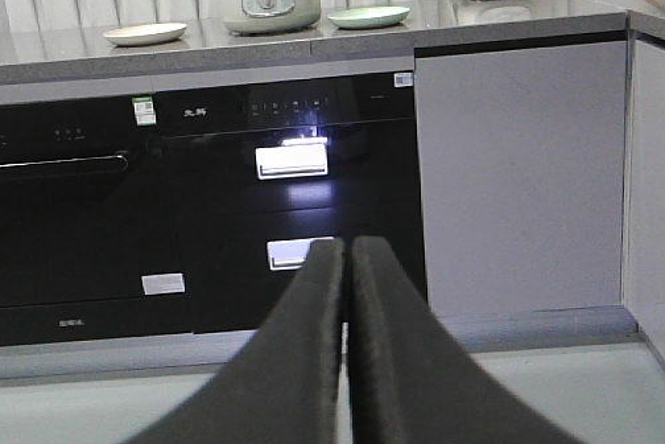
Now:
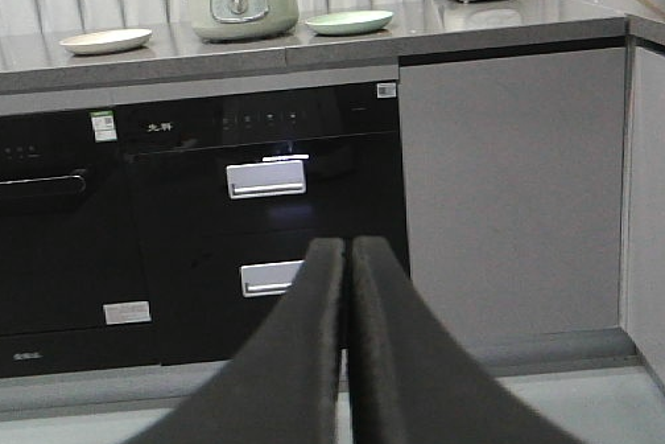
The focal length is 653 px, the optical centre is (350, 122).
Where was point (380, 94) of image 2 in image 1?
[397, 83]
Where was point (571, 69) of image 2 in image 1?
[576, 61]
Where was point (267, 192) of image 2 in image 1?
[292, 173]
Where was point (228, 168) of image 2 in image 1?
[257, 151]
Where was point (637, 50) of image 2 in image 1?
[637, 43]
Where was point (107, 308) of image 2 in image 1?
[145, 279]
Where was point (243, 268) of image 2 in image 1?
[269, 244]
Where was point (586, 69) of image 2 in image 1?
[589, 61]
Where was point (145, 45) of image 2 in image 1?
[180, 38]
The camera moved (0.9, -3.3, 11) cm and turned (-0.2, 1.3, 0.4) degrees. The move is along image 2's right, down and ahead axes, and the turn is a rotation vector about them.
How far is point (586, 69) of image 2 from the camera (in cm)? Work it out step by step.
Same point in image 1: (589, 61)
Lens distortion: small
Corrected for the turn = (589, 61) rotated by (0.2, -1.3, -0.4) degrees = (572, 58)
Disparity in x = 572 - 586 = -14 px
Pixels from centre = 572 - 350 = 222 px
Depth = (focal length * move right - pixels from centre * move ahead) / disparity = (653 * 0.9 - 222 * 11) / (-14) = (587.7 - 2442) / (-14) = -1854.3 / (-14) = 132.4 cm
